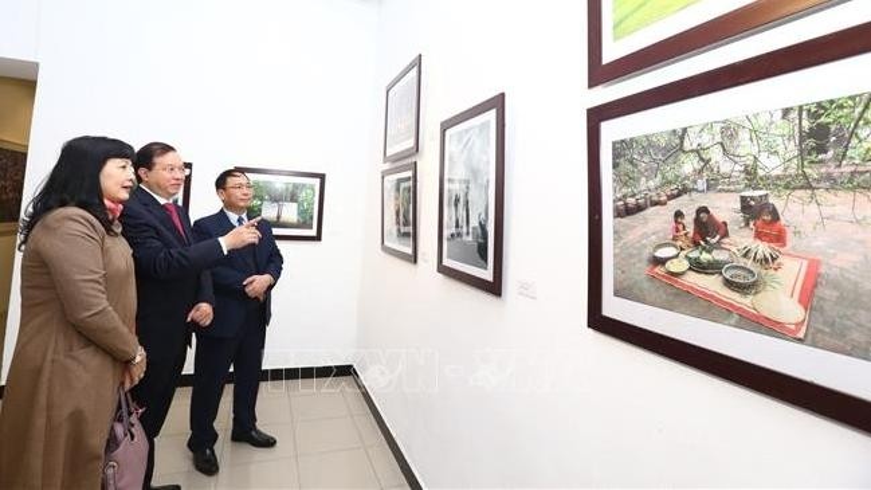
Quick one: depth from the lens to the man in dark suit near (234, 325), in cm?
about 286 cm
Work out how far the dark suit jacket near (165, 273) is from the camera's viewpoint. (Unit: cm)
about 221 cm
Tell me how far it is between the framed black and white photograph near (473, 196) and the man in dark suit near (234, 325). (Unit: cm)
about 154 cm
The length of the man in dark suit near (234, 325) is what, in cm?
about 169 cm
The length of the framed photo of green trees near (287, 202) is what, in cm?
about 86 cm
